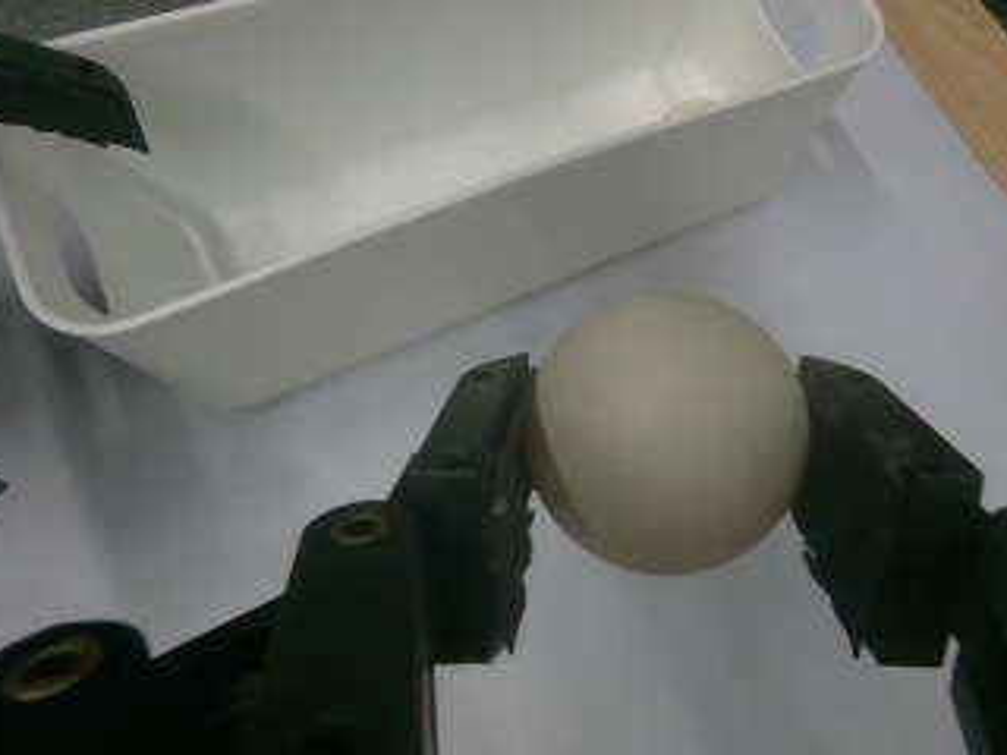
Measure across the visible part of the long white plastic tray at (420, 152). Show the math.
Real span ≈ 26.1 cm
Edge pixels: (12, 254), (864, 58)
Apparent span = √((864 − 12)² + (254 − 58)²) = 874 px
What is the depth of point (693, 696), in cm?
24.7
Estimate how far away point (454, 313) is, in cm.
26.8
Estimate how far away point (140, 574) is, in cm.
24.0
